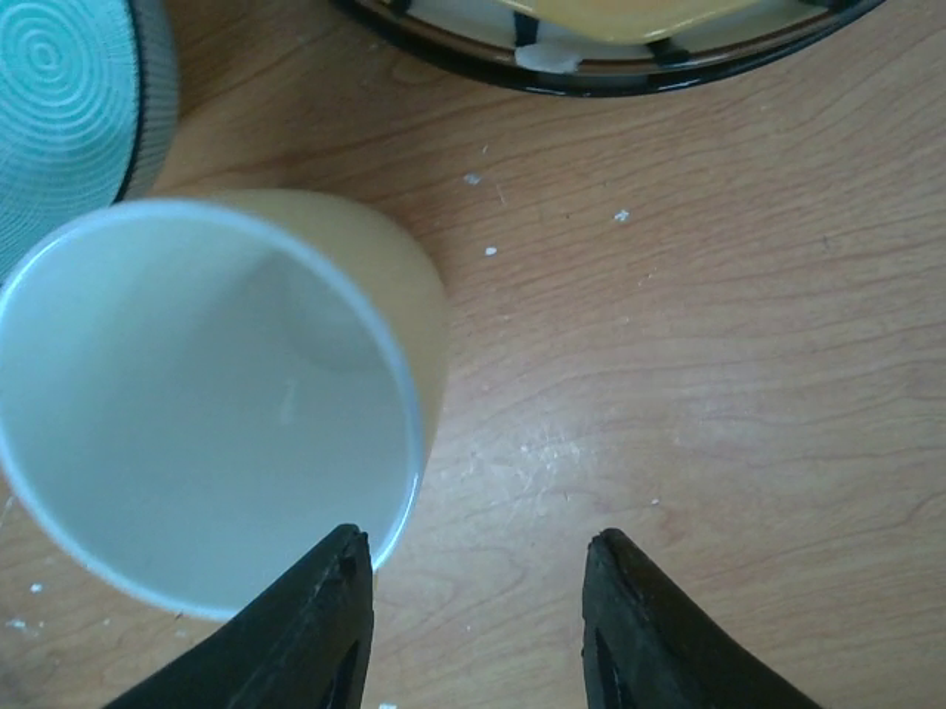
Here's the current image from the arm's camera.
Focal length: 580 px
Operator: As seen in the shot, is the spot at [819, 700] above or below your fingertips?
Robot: The spot at [819, 700] appears below the fingertips in the shot.
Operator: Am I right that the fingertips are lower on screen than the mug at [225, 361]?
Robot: Yes.
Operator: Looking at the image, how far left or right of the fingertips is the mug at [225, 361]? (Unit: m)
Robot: About 0.072m left.
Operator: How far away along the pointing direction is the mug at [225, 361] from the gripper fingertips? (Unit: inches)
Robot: Close to 2.8in.
